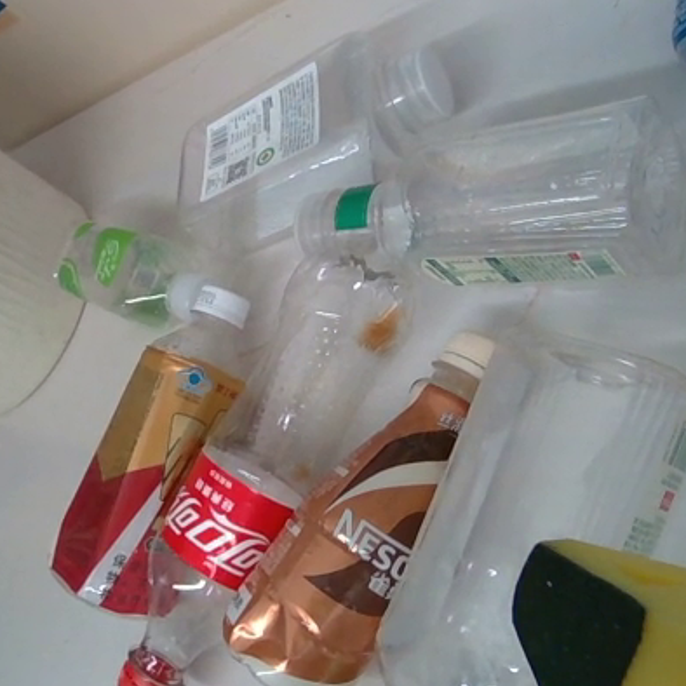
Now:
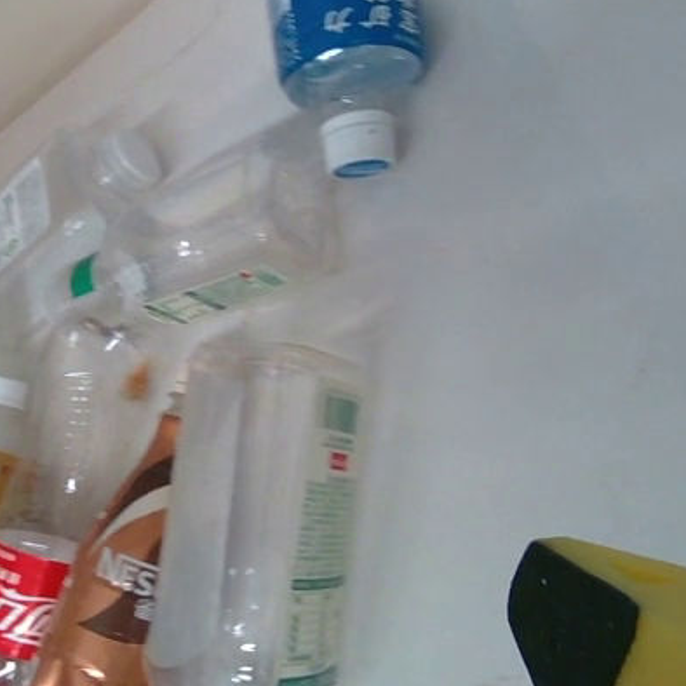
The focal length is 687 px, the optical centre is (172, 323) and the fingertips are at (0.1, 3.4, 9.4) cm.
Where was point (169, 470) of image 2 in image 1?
[444, 451]
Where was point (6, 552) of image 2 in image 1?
[222, 477]
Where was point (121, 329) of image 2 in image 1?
[384, 276]
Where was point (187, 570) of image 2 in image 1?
[445, 561]
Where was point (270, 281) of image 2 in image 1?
[599, 268]
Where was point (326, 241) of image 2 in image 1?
[674, 235]
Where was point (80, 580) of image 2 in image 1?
[309, 532]
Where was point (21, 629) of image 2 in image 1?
[225, 556]
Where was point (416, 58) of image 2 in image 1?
out of view
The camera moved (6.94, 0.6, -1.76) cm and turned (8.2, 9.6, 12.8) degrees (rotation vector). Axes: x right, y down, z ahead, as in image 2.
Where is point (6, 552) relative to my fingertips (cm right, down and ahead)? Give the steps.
In image 1: (222, 477)
Lens distortion: small
With the camera's turn undone = (222, 477) rotated by (-8.2, -9.6, -12.8) degrees = (153, 581)
Shift in x = 153 - 6 = 147 px
Pixels from centre = 153 - 172 = -19 px
Depth = (focal length * move right - pixels from centre * move ahead) / shift = (687 * 6.94 - (-19) * (-1.76)) / 147 = (4767.78 - 33.44) / 147 = 4734.34 / 147 = 32.2 cm
Right of the camera = (x - centre x) * depth / focal length = (6 - 172) * 32.2 / 687 = -7.8 cm
Down from the camera = (y - centre y) * depth / focal length = (552 - 323) * 32.2 / 687 = 10.7 cm
Offset = (right, down, depth) - fingertips = (-7.8, 10.7, 32.2) - (0.1, 3.4, 9.4) = (-7.9, 7.3, 22.8) cm
Between the fingers? no
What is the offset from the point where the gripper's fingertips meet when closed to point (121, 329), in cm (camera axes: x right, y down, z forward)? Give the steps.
In image 1: (384, 276)
Lens distortion: small
With the camera's turn undone = (384, 276) rotated by (-8.2, -9.6, -12.8) degrees = (259, 342)
Shift in x = 259 - 121 = 138 px
Pixels from centre = 259 - 172 = 87 px
Depth = (focal length * move right - pixels from centre * move ahead) / shift = (687 * 6.94 - 87 * (-1.76)) / 138 = (4767.78 - (-153.12)) / 138 = 4920.9 / 138 = 35.7 cm
Right of the camera = (x - centre x) * depth / focal length = (121 - 172) * 35.7 / 687 = -2.7 cm
Down from the camera = (y - centre y) * depth / focal length = (329 - 323) * 35.7 / 687 = 0.3 cm
Offset = (right, down, depth) - fingertips = (-2.7, 0.3, 35.7) - (0.1, 3.4, 9.4) = (-2.8, -3.1, 26.3) cm
Between the fingers? no
